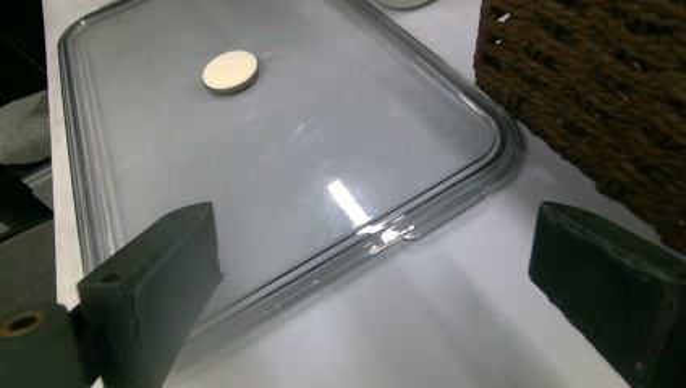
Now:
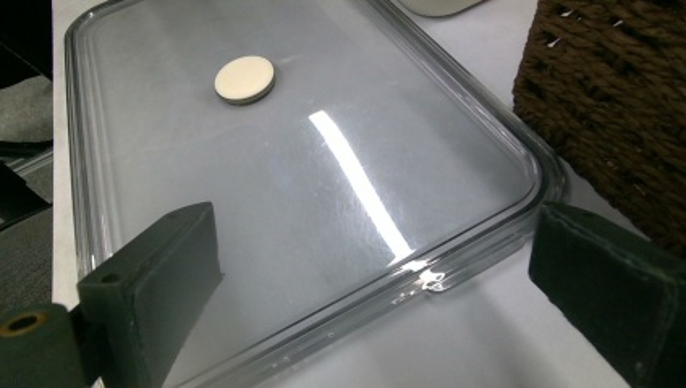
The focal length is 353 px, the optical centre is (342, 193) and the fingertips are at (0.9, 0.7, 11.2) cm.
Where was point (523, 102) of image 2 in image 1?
[482, 75]
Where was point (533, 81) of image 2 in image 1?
[489, 54]
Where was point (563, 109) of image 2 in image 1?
[515, 75]
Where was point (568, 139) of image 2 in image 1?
[522, 103]
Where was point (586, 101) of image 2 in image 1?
[532, 64]
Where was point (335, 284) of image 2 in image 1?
[319, 240]
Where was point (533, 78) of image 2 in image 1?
[488, 51]
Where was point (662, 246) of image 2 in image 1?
[603, 186]
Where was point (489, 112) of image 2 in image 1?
[454, 86]
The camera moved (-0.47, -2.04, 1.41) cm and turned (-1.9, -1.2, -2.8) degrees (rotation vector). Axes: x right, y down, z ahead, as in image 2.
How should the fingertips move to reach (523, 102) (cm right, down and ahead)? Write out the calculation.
In image 1: (482, 75)
Lens distortion: small
With the camera's turn undone = (482, 75) rotated by (1.9, 1.2, 2.8) degrees = (498, 68)
Shift in y = 68 − 102 = -34 px
Pixels from centre = 68 − 193 = -125 px
Depth = (focal length × move down − pixels from centre × move ahead) ÷ shift = (353 × (-2.04) − (-125) × 1.41) ÷ (-34) = (-720.12 − (-176.25)) ÷ (-34) = -543.87 ÷ (-34) = 16.0 cm
Right of the camera = (x − centre x) × depth ÷ focal length = (523 − 342) × 16.0 ÷ 353 = 8.2 cm
Down from the camera = (y − centre y) × depth ÷ focal length = (102 − 193) × 16.0 ÷ 353 = -4.1 cm
From the fingertips = (right, down, depth) − fingertips = (8.2, -4.1, 16.0) − (0.9, 0.7, 11.2) = (7.3, -4.8, 4.8) cm
Between the fingers? no
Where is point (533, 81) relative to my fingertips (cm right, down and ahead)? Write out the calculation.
In image 1: (489, 54)
Lens distortion: small
With the camera's turn undone = (489, 54) rotated by (1.9, 1.2, 2.8) degrees = (507, 47)
Shift in y = 47 − 81 = -34 px
Pixels from centre = 47 − 193 = -146 px
Depth = (focal length × move down − pixels from centre × move ahead) ÷ shift = (353 × (-2.04) − (-146) × 1.41) ÷ (-34) = (-720.12 − (-205.86)) ÷ (-34) = -514.26 ÷ (-34) = 15.1 cm
Right of the camera = (x − centre x) × depth ÷ focal length = (533 − 342) × 15.1 ÷ 353 = 8.2 cm
Down from the camera = (y − centre y) × depth ÷ focal length = (81 − 193) × 15.1 ÷ 353 = -4.8 cm
From the fingertips = (right, down, depth) − fingertips = (8.2, -4.8, 15.1) − (0.9, 0.7, 11.2) = (7.3, -5.5, 3.9) cm
Between the fingers? no
